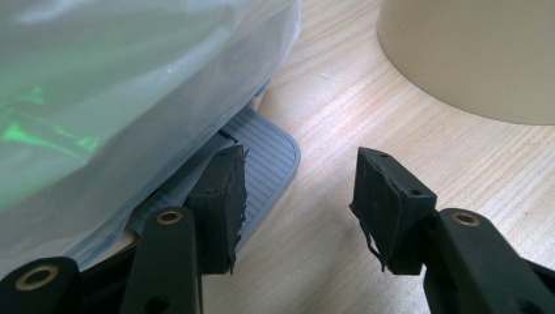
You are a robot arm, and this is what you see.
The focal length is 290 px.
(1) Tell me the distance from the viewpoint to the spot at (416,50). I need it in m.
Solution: It's about 0.144 m away.
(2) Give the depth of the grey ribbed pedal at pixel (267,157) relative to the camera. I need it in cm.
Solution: 12.5 cm from the camera.
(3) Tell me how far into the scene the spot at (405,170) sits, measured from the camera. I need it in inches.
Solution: The spot at (405,170) sits about 3.2 in away.
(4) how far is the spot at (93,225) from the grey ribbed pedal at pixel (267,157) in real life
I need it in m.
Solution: About 0.068 m, straight-line.
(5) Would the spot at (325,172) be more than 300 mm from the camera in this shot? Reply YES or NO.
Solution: NO.
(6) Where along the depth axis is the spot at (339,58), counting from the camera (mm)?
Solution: Roughly 165 mm.
